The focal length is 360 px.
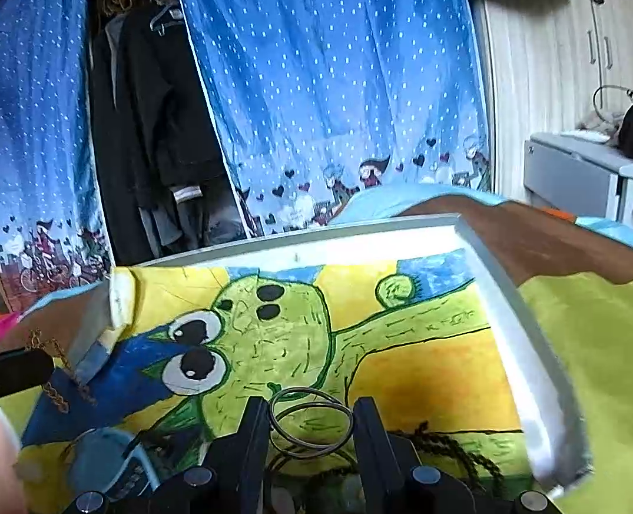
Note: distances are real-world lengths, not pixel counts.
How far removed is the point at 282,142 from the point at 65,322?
2.143 feet

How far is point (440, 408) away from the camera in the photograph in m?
0.203

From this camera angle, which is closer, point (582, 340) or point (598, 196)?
point (582, 340)

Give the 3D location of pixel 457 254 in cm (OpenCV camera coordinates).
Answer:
(12.6, -0.6, 30.6)

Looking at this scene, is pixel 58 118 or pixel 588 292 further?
pixel 58 118

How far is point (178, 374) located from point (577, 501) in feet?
0.963

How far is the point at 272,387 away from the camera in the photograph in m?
0.236

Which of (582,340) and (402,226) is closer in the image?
(582,340)

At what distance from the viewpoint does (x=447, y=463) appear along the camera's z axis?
0.559 feet

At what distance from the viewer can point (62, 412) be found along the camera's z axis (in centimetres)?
20.9

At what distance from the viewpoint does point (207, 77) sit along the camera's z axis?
769 mm

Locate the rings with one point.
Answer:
[310,424]

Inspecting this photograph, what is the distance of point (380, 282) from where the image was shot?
303 millimetres

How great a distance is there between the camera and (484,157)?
2.575ft

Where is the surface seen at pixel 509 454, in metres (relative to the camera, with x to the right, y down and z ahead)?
(0.116, 0.112, 0.168)

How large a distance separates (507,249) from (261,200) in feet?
2.196

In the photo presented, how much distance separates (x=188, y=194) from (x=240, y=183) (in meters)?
0.265

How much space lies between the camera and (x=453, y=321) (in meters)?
0.259
